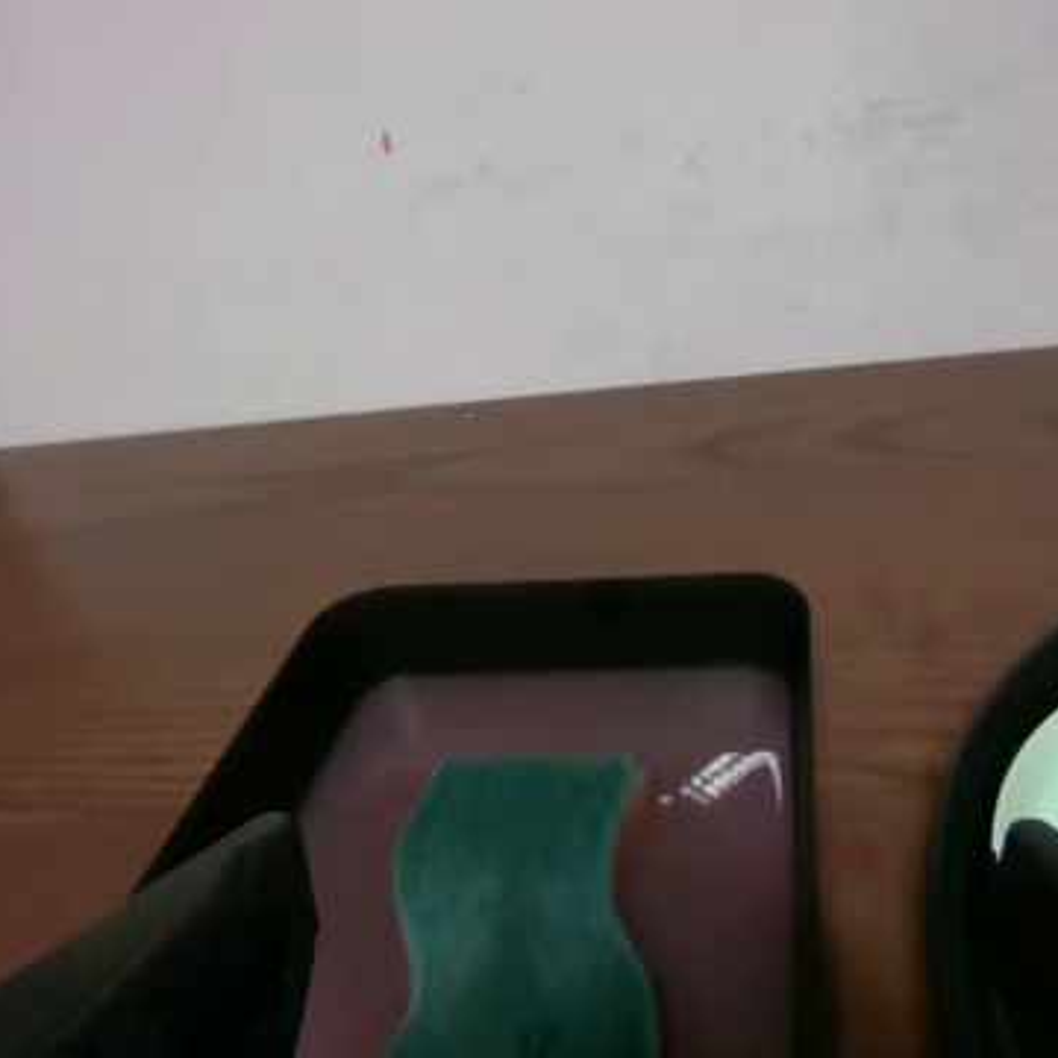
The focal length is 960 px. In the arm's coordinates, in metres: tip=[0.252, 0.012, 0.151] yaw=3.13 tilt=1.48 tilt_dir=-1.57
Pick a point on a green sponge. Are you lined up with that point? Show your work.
Green sponge: at (521, 956)
Going straight down, the gripper lands: below the picture
Offset right in the picture ~ -0.050 m
Offset up in the picture ~ 0.088 m
Picture right, in the arm's axes = (cos(yaw), sin(yaw)) = (cos(3.13), sin(3.13)) = (-1.000, 0.012)
Picture up, in the arm's axes = (-sin(yaw), cos(yaw)) = (-0.012, -1.000)
Move = offset right * picture right + offset up * picture up = -0.050 * (-1.000, 0.012) + 0.088 * (-0.012, -1.000) = (0.049, -0.089) m
Target = tip + move = (0.252, 0.012) + (0.049, -0.089) = (0.301, -0.077) m
Distance to move = sqrt(0.049**2 + (-0.089)**2) = 0.102 m
Lined up (within 0.02 m)? 0.102 >= 0.02, so no
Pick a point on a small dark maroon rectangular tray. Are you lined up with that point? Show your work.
Small dark maroon rectangular tray: at (653, 671)
Going straight down, the gripper lands: below the picture
Offset right in the picture ~ -0.019 m
Offset up in the picture ~ 0.227 m
Picture right, in the arm's axes = (cos(yaw), sin(yaw)) = (cos(3.13), sin(3.13)) = (-1.000, 0.012)
Picture up, in the arm's axes = (-sin(yaw), cos(yaw)) = (-0.012, -1.000)
Move = offset right * picture right + offset up * picture up = -0.019 * (-1.000, 0.012) + 0.227 * (-0.012, -1.000) = (0.016, -0.227) m
Target = tip + move = (0.252, 0.012) + (0.016, -0.227) = (0.268, -0.215) m
Distance to move = sqrt(0.016**2 + (-0.227)**2) = 0.228 m
Lined up (within 0.02 m)? 0.228 >= 0.02, so no
